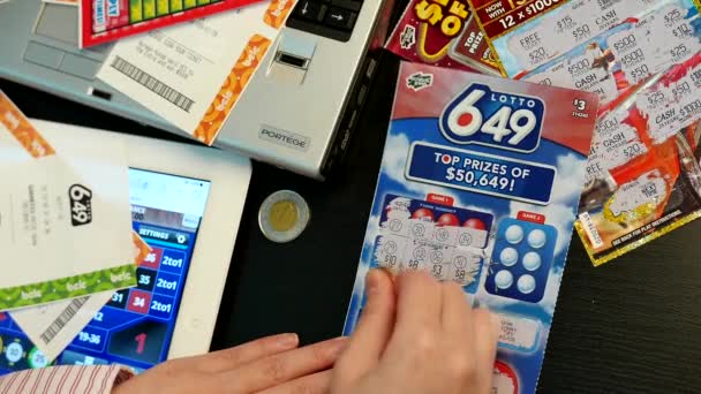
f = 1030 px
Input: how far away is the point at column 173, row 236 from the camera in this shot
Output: 53.5cm
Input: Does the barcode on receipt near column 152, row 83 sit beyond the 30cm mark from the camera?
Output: Yes
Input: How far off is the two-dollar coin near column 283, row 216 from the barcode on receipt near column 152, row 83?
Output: 9.6cm
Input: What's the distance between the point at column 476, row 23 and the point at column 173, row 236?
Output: 19.1cm
